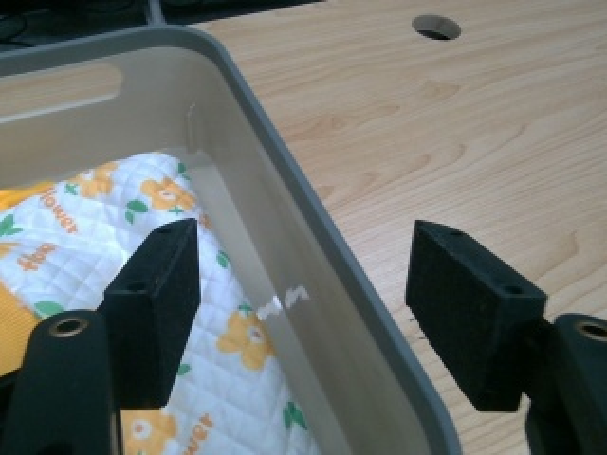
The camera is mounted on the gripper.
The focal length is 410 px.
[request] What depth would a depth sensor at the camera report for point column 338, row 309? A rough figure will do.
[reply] 16 centimetres
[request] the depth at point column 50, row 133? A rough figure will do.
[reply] 24 centimetres
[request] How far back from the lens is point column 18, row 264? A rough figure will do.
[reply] 17 centimetres
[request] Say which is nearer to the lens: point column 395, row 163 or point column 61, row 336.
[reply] Point column 61, row 336
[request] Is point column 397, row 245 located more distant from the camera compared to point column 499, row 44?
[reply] No
